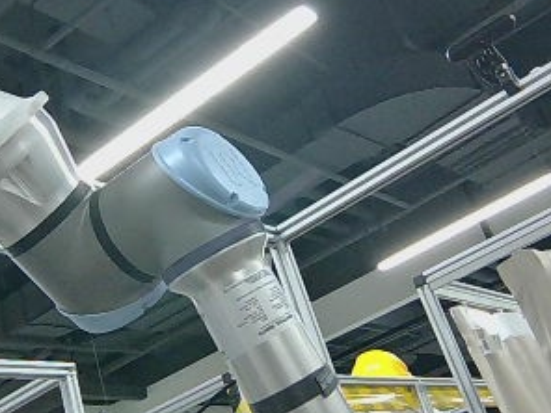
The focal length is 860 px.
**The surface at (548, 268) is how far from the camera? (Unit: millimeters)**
About 2010 mm.

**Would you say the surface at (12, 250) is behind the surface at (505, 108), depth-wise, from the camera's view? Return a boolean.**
False

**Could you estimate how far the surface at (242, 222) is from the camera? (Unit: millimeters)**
About 819 mm.

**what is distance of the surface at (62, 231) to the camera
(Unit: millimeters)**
About 848 mm.

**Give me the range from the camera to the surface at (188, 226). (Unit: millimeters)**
About 811 mm.

